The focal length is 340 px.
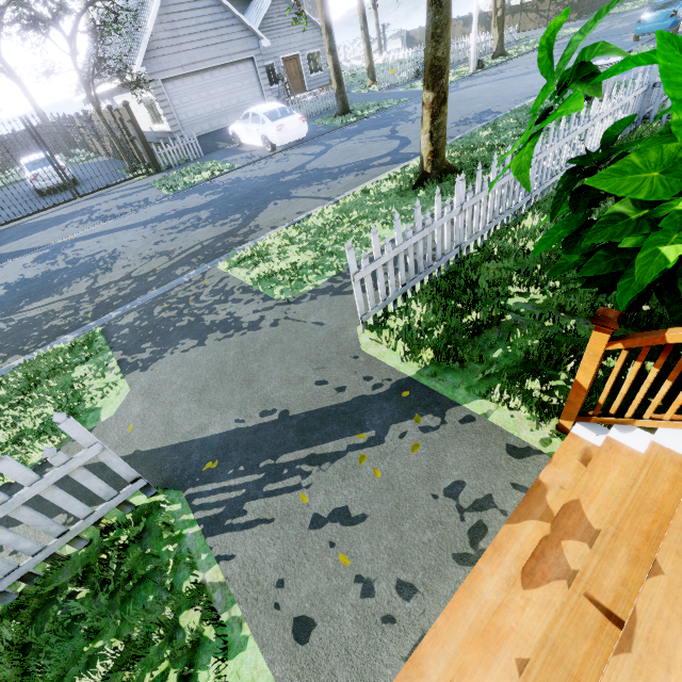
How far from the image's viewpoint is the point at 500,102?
42.4 feet

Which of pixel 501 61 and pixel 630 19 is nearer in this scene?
pixel 501 61

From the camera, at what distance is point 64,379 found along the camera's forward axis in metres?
4.79

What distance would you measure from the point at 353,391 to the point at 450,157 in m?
7.86

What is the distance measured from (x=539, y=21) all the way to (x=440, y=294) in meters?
47.6

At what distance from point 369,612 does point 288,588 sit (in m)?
0.56

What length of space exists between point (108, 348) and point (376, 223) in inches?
204

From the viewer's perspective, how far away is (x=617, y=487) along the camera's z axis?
2.11 metres

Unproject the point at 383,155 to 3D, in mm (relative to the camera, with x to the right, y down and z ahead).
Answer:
(1318, -5824, 10680)

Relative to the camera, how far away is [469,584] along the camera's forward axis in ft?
6.62

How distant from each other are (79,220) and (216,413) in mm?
12208

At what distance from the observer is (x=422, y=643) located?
73.5 inches

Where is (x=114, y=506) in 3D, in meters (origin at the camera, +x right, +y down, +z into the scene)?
(-1.95, 1.43, 2.93)

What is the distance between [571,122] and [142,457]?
792cm

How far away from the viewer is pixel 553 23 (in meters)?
2.47

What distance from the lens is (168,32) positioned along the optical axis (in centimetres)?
1496

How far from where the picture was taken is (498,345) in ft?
11.8

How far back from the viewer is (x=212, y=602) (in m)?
2.36

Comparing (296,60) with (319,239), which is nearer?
(319,239)

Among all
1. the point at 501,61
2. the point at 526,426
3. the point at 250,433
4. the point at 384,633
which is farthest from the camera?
the point at 501,61

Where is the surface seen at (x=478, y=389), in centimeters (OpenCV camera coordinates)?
(130, 46, 322)

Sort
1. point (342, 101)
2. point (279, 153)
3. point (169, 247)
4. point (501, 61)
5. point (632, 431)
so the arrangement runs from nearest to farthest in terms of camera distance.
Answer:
point (632, 431) < point (169, 247) < point (279, 153) < point (342, 101) < point (501, 61)

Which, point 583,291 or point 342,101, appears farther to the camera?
point 342,101
